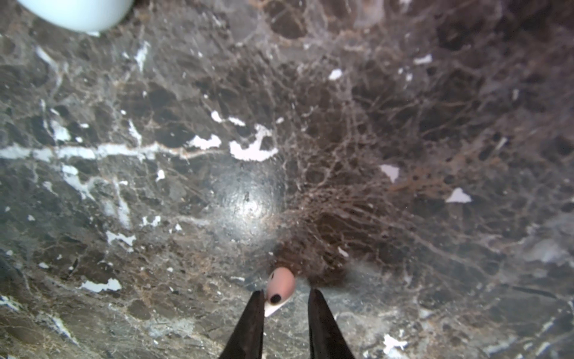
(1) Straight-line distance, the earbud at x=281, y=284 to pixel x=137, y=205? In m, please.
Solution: approximately 0.084 metres
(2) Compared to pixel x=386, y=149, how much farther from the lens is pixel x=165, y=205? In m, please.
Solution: approximately 0.025 metres
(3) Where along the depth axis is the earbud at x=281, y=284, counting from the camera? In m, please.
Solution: approximately 0.094 metres
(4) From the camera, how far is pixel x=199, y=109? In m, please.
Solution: approximately 0.085 metres
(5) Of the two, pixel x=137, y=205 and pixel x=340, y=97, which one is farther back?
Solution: pixel x=137, y=205
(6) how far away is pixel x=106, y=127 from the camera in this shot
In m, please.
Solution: approximately 0.095 metres
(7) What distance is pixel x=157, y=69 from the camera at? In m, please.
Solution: approximately 0.083 metres
